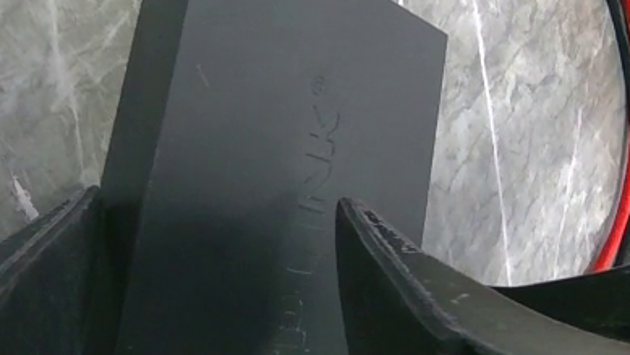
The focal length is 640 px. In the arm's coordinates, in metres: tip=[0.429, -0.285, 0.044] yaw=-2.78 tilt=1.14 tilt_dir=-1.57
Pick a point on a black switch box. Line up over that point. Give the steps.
Black switch box: at (280, 94)
Spot straight below the gripper: (218, 210)
Gap right in the picture ≈ 0.018 m
Gap up in the picture ≈ 0.030 m
Picture right, in the arm's axes = (cos(yaw), sin(yaw)) = (cos(-2.78), sin(-2.78)) = (-0.935, -0.354)
Picture up, in the arm's axes = (-sin(yaw), cos(yaw)) = (0.354, -0.935)
Move = gap right × picture right + gap up × picture up = 0.018 × (-0.935, -0.354) + 0.030 × (0.354, -0.935) = (-0.006, -0.034) m
Target = tip + move = (0.429, -0.285) + (-0.006, -0.034) = (0.423, -0.319) m
Length of the move = √((-0.006)² + (-0.034)²) = 0.035 m
Lined up before moving (within 0.02 m)? 0.035 ≥ 0.02, so no
